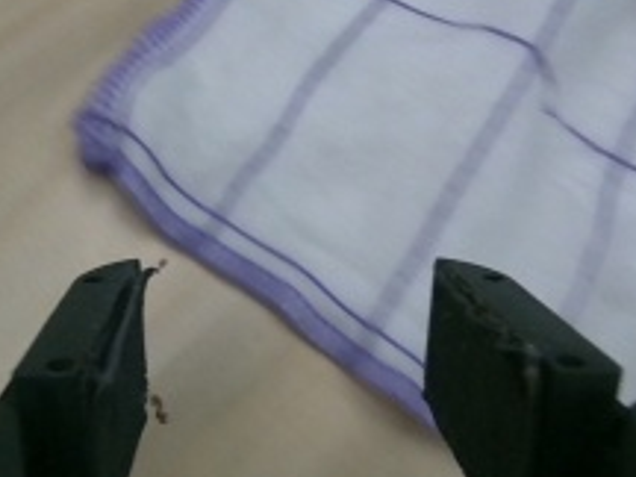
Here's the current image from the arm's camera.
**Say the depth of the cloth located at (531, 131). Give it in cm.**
around 18.5 cm

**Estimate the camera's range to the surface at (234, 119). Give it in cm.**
around 16.3 cm

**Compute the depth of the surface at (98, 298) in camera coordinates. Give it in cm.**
around 8.3 cm

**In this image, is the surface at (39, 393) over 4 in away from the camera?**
no

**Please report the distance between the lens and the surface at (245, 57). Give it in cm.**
around 17.0 cm

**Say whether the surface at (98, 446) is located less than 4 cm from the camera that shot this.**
no

